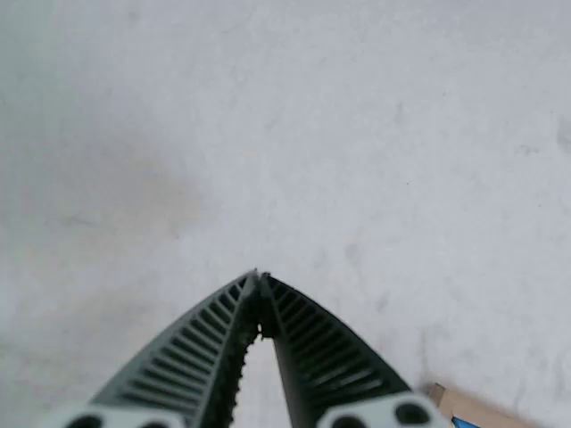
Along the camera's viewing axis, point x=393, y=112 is 19 centimeters out.
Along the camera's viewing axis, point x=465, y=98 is 20 centimeters out.
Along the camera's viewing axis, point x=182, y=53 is 17 centimeters out.
